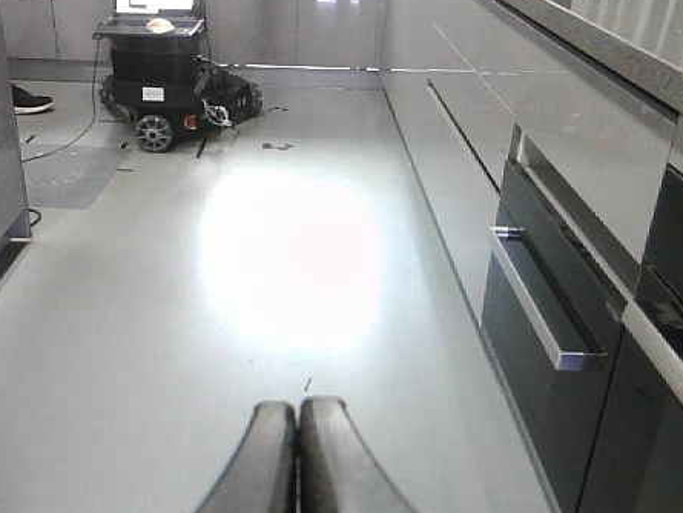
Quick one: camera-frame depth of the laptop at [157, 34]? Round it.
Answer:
Close to 272 cm.
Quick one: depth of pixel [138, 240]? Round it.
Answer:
Close to 224 cm.
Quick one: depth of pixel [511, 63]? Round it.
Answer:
Close to 147 cm.
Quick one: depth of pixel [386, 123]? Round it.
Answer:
Close to 339 cm.
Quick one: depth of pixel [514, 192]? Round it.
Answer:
Close to 147 cm.
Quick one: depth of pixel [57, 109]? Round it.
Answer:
Close to 337 cm.
